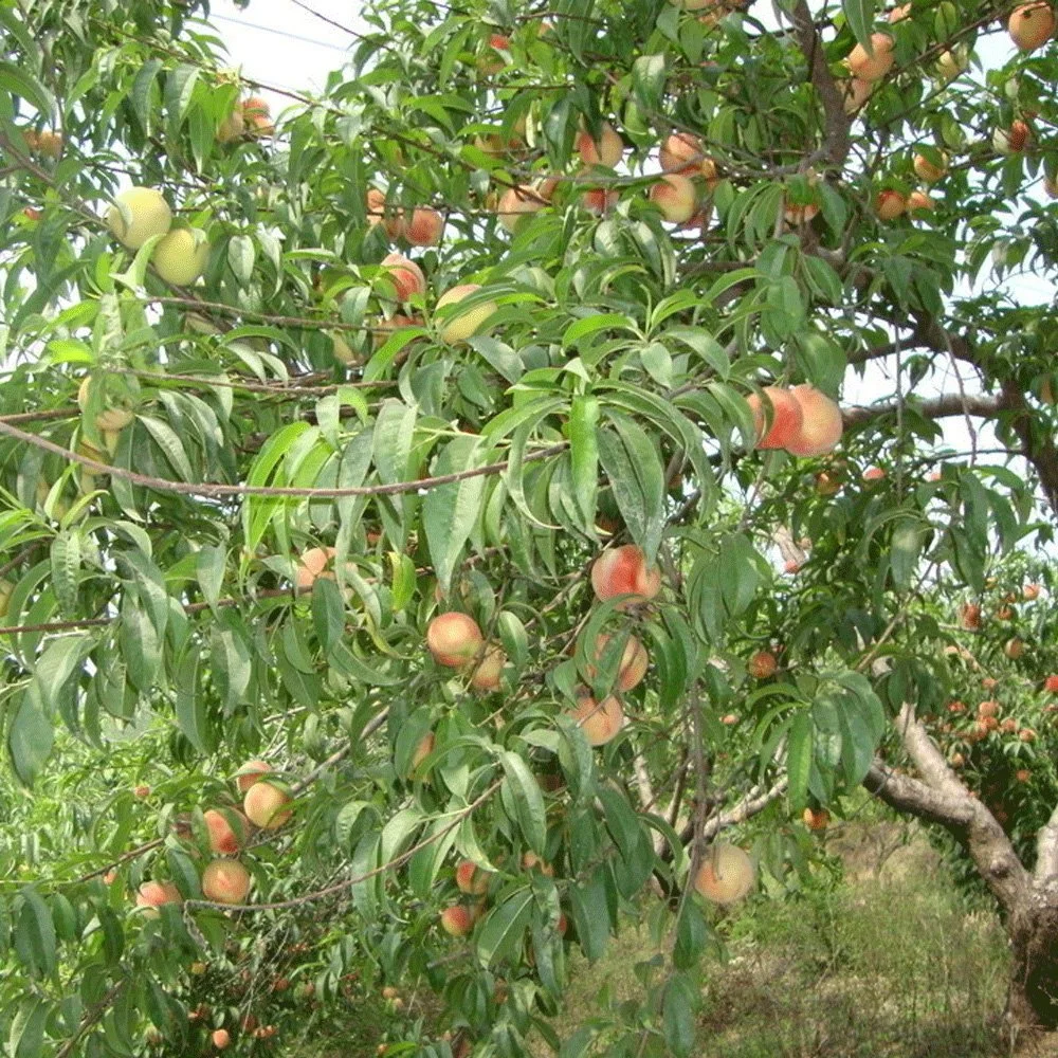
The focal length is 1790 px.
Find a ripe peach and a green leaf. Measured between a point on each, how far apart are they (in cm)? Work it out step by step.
Ripe peach: at (624, 576), depth ≈ 182.4 cm
Green leaf: at (524, 801), depth ≈ 172.5 cm
Offset across the image ≈ 23.8 cm
Depth offset = 182.4 − 172.5 = 9.9 cm
Distance = √(offset across the image² + depth offset²) = √(23.8² + 9.9²) = 25.8 cm
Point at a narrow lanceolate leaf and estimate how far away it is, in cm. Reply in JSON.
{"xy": [453, 505], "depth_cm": 145.4}
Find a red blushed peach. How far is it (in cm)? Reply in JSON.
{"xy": [816, 423], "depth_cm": 185.8}
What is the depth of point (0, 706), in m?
1.671
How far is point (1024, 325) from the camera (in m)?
2.605
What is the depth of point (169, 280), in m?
2.036
